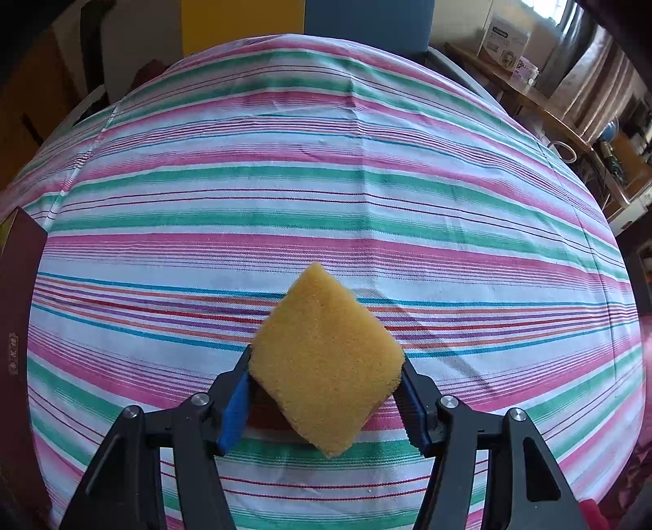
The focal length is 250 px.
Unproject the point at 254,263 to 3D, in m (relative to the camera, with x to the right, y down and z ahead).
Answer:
(-0.041, -0.013, 0.144)

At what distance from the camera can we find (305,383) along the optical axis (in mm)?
94

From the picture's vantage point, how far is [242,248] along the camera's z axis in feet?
0.482

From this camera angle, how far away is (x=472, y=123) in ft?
0.765

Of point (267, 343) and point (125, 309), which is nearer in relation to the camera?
point (267, 343)

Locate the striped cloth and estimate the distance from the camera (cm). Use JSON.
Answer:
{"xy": [326, 183], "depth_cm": 17.1}

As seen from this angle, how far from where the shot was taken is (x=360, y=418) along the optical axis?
0.093 meters

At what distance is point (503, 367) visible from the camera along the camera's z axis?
12.8 cm

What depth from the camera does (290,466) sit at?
0.334 ft

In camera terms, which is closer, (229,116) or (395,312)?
(395,312)

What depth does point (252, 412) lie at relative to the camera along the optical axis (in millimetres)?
111

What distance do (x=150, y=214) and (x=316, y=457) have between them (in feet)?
0.640

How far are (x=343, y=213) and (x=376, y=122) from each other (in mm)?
129

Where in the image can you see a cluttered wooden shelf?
(529, 93)

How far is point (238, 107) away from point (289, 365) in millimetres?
257

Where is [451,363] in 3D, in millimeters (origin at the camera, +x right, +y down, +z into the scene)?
(75, 45, 129)

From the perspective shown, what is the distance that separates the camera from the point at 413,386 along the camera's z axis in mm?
87

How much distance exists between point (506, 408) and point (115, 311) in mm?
263

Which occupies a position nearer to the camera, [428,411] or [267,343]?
[428,411]
